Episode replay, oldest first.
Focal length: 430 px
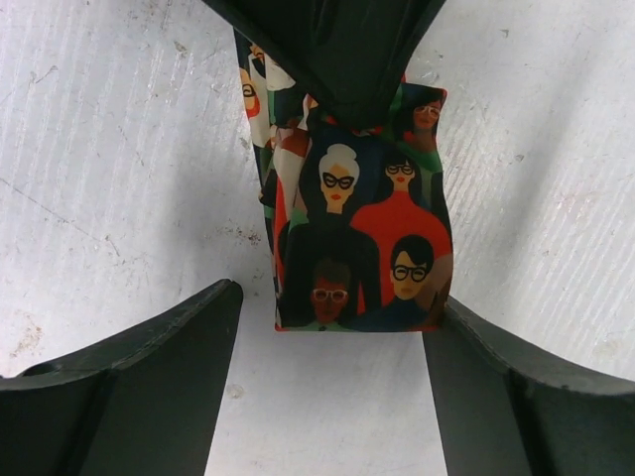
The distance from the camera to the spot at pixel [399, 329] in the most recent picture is one hundred six millimetres.
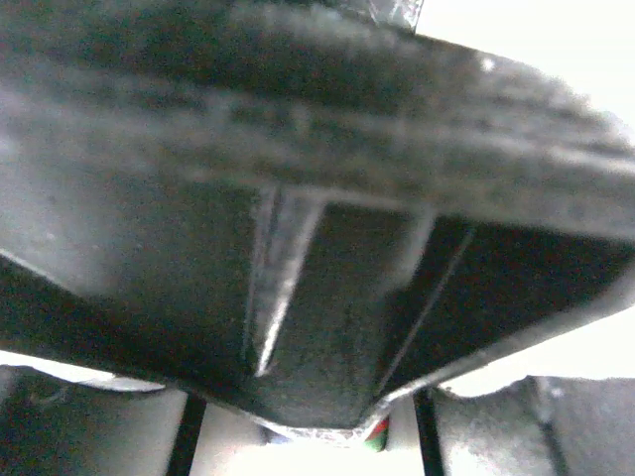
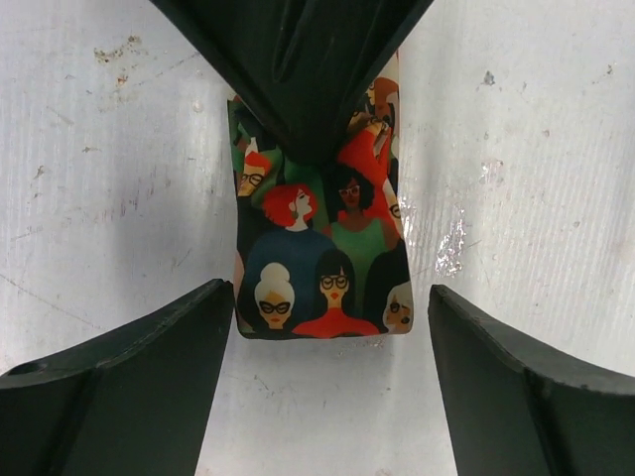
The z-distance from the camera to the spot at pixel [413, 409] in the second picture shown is sixty-six millimetres.
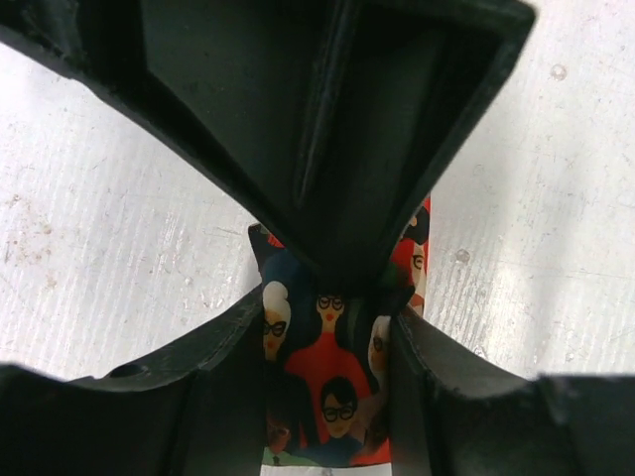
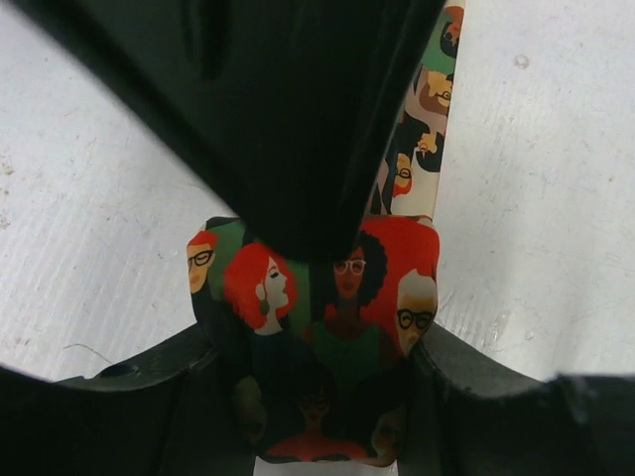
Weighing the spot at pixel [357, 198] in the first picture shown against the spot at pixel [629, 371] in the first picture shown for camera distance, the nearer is the spot at pixel [357, 198] in the first picture shown.
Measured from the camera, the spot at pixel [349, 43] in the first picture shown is ninety-four millimetres away.
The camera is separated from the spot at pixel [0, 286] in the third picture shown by one hundred fifty-two millimetres.
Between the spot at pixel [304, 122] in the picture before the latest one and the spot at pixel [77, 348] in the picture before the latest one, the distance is one hundred thirty-seven millimetres.
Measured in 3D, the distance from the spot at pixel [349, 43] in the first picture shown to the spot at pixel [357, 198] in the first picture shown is thirty-five millimetres.
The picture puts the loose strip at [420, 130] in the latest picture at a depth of one hundred fifty-five millimetres.
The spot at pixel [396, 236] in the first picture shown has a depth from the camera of one hundred four millimetres.
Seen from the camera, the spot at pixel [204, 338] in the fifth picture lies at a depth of ninety-five millimetres.
